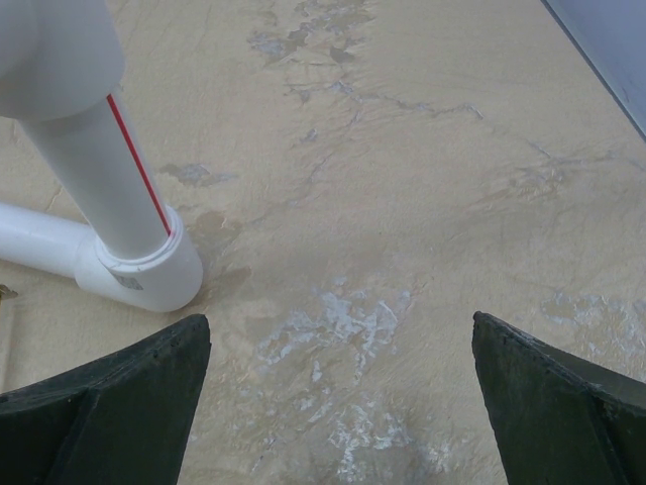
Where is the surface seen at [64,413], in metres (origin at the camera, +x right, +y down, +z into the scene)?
(-0.042, 0.028, 0.072)

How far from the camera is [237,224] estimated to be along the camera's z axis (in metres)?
0.236

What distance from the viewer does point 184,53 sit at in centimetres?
31.0

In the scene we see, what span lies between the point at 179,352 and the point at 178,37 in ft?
0.894

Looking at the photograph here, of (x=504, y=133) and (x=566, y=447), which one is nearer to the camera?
(x=566, y=447)

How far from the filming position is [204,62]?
30.5 cm

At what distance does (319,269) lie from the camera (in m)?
0.223

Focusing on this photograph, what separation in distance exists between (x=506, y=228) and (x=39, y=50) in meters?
0.219

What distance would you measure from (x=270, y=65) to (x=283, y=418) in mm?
232

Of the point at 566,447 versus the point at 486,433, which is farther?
the point at 486,433

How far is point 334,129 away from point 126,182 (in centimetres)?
16.5

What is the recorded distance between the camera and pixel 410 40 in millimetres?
326

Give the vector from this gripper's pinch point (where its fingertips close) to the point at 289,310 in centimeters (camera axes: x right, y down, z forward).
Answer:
(-2.2, 0.4, 6.3)

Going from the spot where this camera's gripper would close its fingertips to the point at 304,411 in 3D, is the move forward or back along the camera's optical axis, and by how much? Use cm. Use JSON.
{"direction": "forward", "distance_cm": 3.9}

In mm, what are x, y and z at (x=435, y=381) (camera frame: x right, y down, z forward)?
(51, 63, 194)

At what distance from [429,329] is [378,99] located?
16.1 cm

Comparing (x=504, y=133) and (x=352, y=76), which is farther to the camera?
(x=352, y=76)

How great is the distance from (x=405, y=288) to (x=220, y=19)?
25.0cm

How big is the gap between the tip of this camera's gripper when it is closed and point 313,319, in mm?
62

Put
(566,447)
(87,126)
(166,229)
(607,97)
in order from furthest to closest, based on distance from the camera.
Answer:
1. (607,97)
2. (166,229)
3. (87,126)
4. (566,447)

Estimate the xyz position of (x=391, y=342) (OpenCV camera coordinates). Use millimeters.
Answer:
(32, 47, 203)

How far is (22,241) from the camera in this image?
19.9 cm

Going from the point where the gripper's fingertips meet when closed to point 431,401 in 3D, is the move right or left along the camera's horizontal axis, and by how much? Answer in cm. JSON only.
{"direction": "right", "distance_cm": 4.2}

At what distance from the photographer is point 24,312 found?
0.679ft

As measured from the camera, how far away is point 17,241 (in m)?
0.200

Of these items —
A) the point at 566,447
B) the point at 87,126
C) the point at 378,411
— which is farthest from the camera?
the point at 378,411

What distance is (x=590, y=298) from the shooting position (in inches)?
8.53
